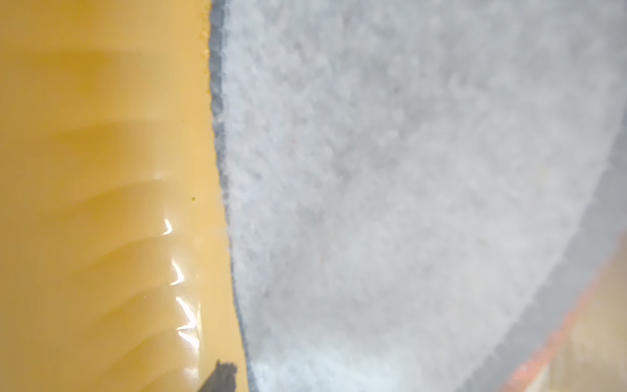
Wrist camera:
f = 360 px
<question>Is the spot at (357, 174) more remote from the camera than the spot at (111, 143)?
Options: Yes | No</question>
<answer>No</answer>
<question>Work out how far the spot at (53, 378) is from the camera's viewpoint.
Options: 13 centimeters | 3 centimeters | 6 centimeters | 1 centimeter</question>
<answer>13 centimeters</answer>
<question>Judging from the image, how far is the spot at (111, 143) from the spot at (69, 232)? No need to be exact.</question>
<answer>3 centimeters</answer>
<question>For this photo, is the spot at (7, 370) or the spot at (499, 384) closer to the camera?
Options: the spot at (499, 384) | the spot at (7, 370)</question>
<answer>the spot at (499, 384)</answer>
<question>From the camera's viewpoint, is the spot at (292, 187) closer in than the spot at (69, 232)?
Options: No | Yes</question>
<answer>Yes</answer>
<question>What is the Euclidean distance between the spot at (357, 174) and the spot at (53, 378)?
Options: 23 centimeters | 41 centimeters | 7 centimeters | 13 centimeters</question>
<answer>13 centimeters</answer>
